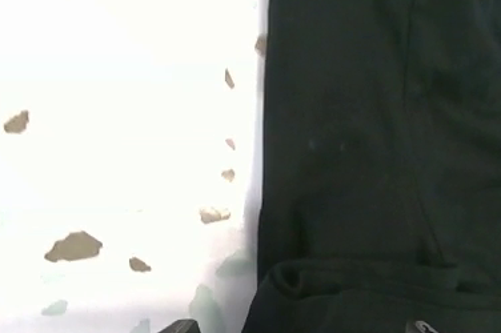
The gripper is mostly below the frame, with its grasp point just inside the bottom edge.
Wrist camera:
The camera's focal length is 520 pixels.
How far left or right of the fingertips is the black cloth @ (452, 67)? right by 72 mm
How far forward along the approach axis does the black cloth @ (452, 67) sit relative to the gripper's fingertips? 163 mm
